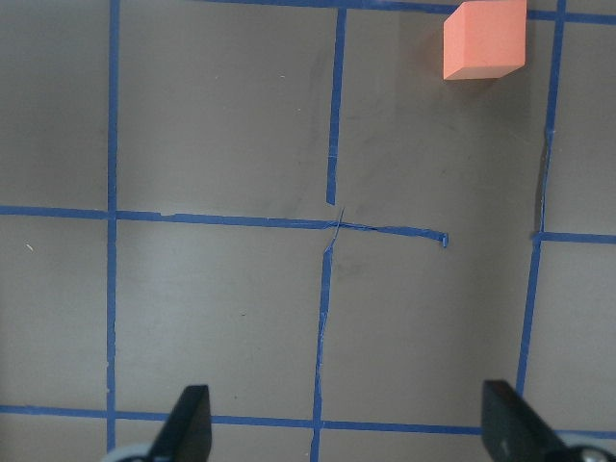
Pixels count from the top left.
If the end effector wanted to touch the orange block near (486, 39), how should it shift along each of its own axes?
15.3 centimeters to the right, 21.2 centimeters up and 28.8 centimeters forward.
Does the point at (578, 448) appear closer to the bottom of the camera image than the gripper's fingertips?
Yes.
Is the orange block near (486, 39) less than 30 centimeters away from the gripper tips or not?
No.
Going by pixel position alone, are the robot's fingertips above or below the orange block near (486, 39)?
Below.
